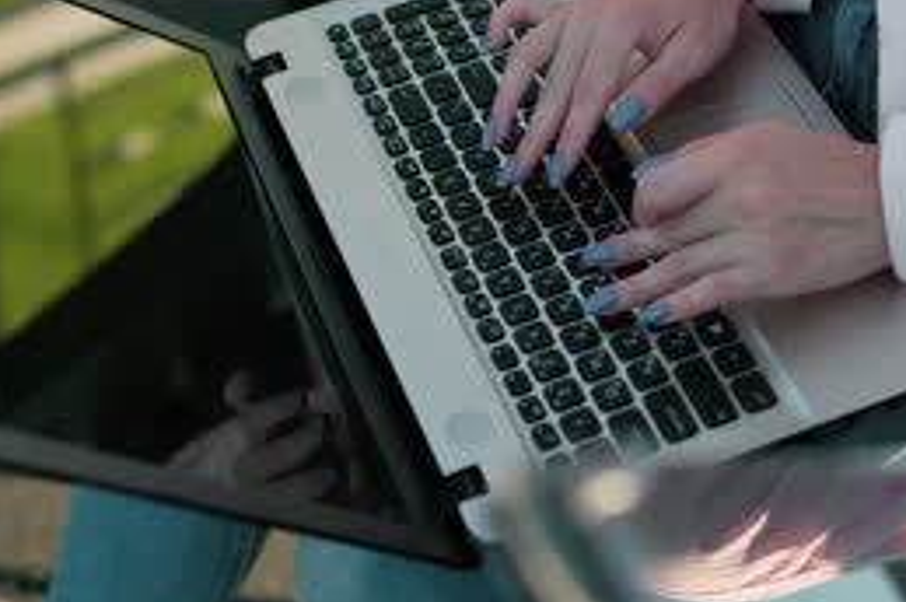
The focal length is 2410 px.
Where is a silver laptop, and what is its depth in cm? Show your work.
Pixel: (459, 267)
Edge pixels: (257, 29), (844, 414)
Span in the image = √((844 - 257)² + (414 - 29)²) = 702 px
Physical span ≈ 35.1 cm
Depth = focal length · physical span / span in the image = 2410 · 35.1 / 702 = 120.5 cm
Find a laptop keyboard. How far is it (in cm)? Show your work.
Pixel: (533, 246)
Edge pixels: (376, 15), (669, 442)
Span in the image = √((669 - 376)² + (442 - 15)²) = 518 px
Physical span ≈ 26.0 cm
Depth = focal length · physical span / span in the image = 2410 · 26.0 / 518 = 121.0 cm
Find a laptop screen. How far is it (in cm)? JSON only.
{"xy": [92, 222], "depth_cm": 125.8}
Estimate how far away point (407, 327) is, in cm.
118.9
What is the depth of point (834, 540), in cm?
83.8
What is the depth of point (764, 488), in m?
0.84
